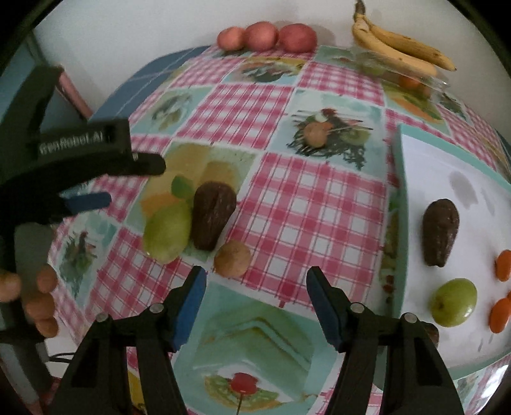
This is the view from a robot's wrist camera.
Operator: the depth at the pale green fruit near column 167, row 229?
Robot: Its depth is about 0.136 meters.
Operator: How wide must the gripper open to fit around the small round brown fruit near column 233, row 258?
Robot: Best guess: 0.024 meters.
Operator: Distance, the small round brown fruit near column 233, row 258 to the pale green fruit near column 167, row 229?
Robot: 0.054 meters or so.
